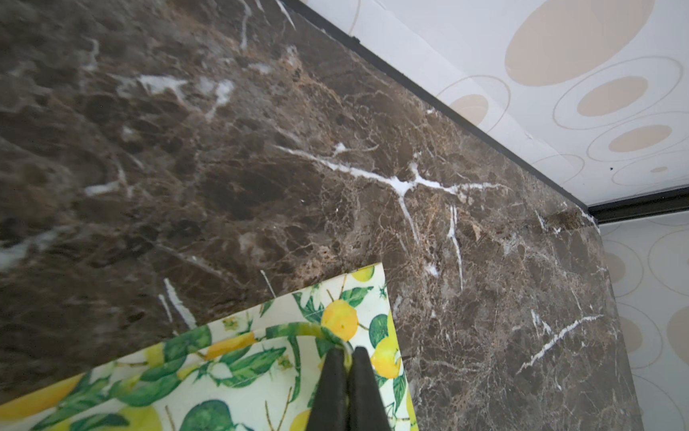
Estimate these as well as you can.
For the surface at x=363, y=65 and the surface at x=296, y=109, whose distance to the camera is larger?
the surface at x=363, y=65
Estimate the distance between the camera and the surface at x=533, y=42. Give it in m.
about 0.250 metres
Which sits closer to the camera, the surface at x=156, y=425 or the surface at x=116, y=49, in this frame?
the surface at x=156, y=425
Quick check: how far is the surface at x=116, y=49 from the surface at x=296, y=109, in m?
about 0.089 metres
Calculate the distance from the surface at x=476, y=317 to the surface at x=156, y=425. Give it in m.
about 0.226 metres
